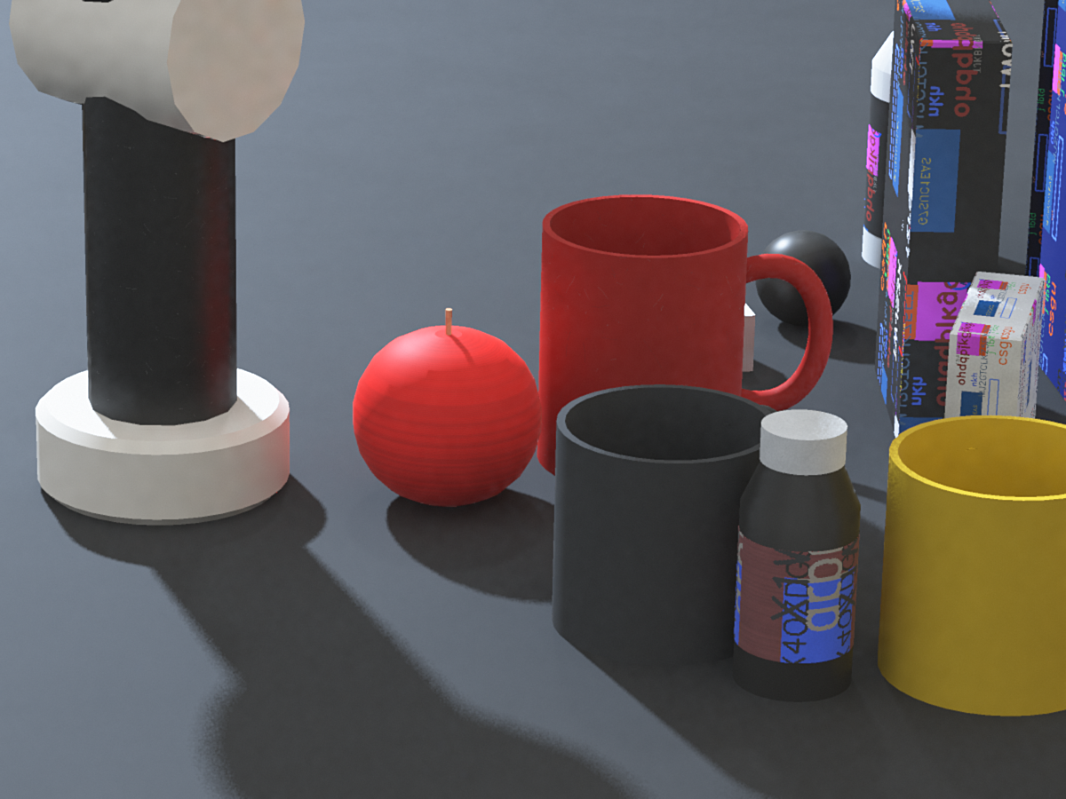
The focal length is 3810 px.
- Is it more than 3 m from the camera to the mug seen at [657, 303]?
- no
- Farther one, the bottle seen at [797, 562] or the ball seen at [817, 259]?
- the ball
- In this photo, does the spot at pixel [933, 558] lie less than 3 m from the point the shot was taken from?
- yes
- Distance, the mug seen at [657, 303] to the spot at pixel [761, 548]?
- 0.19 m
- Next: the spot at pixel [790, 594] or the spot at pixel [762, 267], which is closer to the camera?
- the spot at pixel [790, 594]
